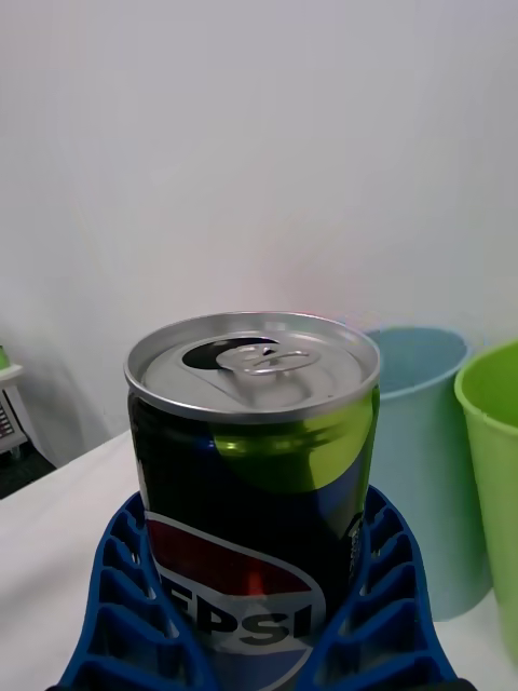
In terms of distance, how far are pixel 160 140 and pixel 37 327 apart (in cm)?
116.1

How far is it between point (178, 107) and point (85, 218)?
0.430m

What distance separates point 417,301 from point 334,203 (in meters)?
0.136

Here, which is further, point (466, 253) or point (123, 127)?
point (123, 127)

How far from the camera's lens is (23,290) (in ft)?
4.817

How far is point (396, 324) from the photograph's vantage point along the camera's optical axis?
454 millimetres

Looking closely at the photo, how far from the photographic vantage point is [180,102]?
56.3 centimetres

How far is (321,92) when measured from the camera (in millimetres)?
414

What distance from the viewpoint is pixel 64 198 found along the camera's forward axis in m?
0.944

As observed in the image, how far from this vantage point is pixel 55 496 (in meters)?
0.767

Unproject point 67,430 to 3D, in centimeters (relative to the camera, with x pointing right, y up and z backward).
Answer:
(-82.3, -35.8, -185.8)

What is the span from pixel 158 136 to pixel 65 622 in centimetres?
64.8

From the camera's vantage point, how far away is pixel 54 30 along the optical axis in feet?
2.346

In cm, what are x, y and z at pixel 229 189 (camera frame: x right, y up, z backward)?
(-3.3, 21.1, -56.0)

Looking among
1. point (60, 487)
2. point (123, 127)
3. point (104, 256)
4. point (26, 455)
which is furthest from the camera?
point (26, 455)

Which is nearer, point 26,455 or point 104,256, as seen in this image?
point 104,256

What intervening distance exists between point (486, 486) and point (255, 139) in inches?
16.92

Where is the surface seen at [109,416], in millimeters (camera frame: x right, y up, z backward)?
(-461, -215, -1349)

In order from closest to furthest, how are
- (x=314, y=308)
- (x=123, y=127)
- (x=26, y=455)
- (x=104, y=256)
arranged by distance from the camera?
(x=314, y=308) < (x=123, y=127) < (x=104, y=256) < (x=26, y=455)

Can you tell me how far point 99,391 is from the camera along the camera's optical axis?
131.2cm

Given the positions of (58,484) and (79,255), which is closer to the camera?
(58,484)

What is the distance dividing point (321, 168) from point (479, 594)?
1.416ft

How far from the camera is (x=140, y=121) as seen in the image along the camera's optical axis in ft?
2.103
